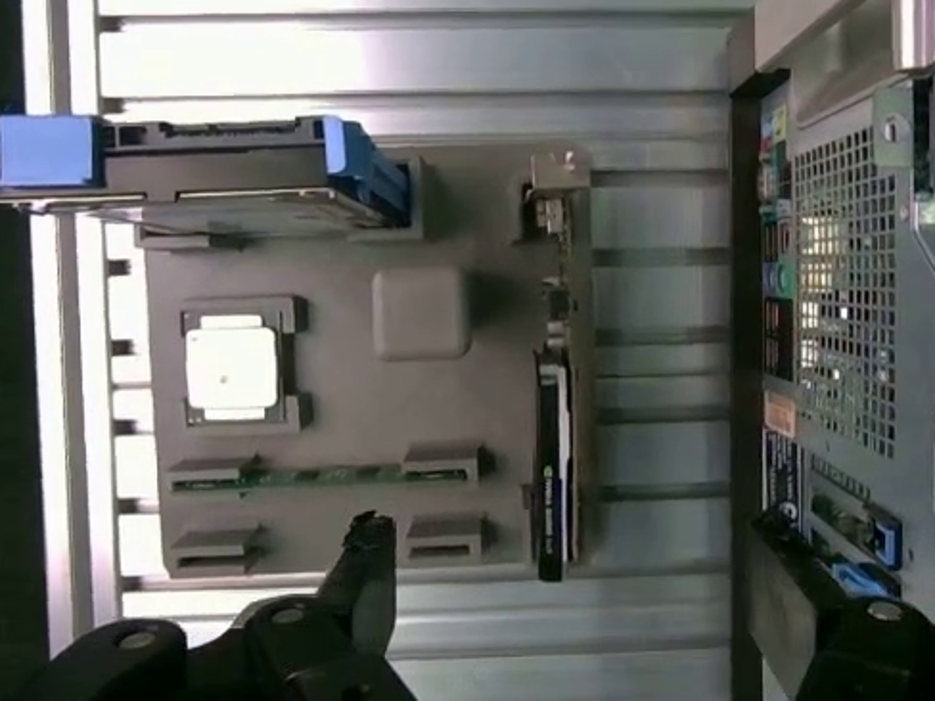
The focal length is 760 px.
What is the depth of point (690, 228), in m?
0.380
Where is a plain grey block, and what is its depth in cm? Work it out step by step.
Pixel: (422, 322)
Opposite edges: (374, 315), (468, 311)
Apparent size = sqrt((468 - 374)^2 + (315 - 311)^2) = 94 px
Real size ≈ 2.9 cm
Depth = focal length * real size / apparent size = 760 * 2.9 / 94 = 23.4 cm
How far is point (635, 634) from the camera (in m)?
0.386
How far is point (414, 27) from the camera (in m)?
0.373
